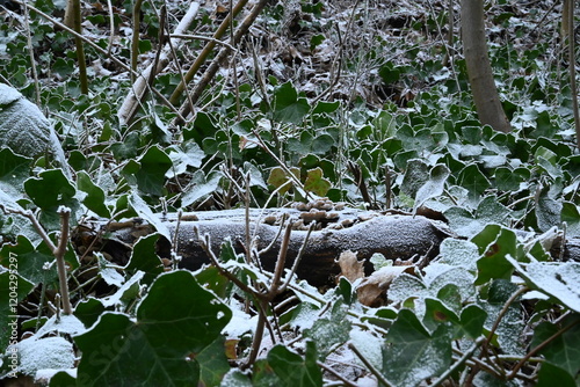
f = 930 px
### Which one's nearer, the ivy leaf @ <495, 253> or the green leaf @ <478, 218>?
ivy leaf

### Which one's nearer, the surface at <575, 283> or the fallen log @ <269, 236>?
surface at <575, 283>

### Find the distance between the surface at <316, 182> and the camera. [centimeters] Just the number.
193.8

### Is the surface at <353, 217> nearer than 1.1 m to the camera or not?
no

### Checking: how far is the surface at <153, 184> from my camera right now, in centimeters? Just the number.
178.2

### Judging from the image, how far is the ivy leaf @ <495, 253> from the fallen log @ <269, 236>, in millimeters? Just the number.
609

